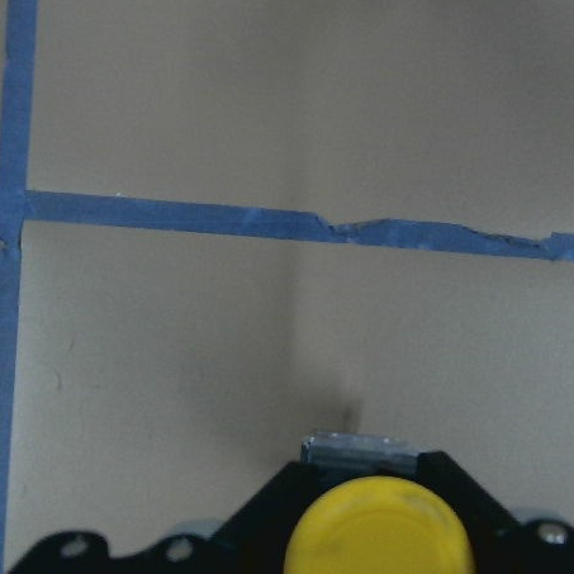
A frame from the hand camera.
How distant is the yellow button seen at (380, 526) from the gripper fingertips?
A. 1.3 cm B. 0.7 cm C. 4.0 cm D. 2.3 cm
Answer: C. 4.0 cm
